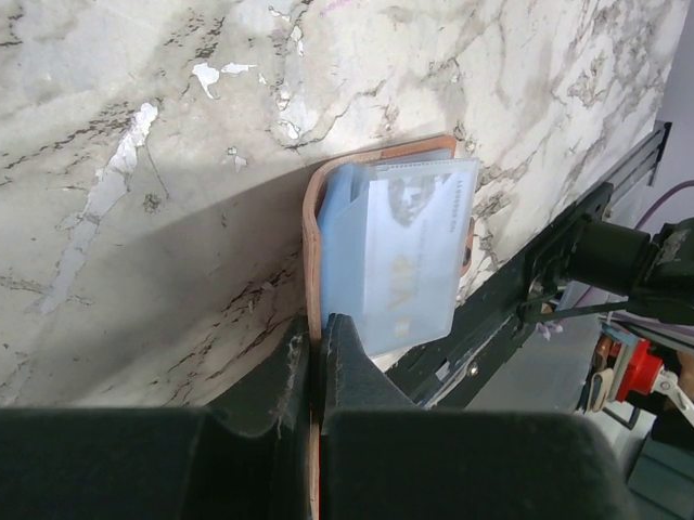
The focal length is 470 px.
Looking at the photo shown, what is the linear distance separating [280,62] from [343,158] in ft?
0.148

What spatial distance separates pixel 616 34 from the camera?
374 millimetres

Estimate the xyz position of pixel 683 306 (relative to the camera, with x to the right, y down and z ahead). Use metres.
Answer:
(0.262, 0.036, 0.362)

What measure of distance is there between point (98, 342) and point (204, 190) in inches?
2.10

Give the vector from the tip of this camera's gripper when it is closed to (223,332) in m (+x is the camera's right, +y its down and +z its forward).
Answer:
(-0.037, 0.005, 0.018)

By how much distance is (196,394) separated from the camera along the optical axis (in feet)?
0.551

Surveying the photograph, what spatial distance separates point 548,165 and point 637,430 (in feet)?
8.838

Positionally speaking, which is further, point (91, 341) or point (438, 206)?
point (438, 206)

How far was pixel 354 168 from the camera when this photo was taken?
0.171 metres

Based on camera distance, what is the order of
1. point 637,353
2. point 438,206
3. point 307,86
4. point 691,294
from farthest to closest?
point 637,353
point 691,294
point 438,206
point 307,86

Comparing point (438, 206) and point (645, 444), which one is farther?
point (645, 444)

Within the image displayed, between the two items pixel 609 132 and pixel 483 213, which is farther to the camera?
pixel 609 132

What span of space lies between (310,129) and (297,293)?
65 mm

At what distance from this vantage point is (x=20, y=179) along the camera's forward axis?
10.5 cm

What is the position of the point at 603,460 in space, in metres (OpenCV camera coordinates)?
(0.018, 0.014, 0.032)

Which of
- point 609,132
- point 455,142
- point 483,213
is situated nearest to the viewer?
point 455,142

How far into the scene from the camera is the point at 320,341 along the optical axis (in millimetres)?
118

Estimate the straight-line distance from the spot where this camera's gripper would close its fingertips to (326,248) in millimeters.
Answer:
26

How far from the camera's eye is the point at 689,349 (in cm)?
69.6

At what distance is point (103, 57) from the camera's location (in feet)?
0.359

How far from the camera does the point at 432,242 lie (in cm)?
20.1

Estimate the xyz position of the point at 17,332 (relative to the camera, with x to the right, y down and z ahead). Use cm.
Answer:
(-8.2, 1.8, 11.5)

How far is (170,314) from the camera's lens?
14.8cm

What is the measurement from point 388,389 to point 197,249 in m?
0.086

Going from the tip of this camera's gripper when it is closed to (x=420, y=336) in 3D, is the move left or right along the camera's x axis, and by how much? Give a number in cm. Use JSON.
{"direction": "right", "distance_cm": 4.2}

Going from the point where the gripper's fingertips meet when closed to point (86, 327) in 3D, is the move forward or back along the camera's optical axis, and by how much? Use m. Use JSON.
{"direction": "back", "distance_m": 0.021}
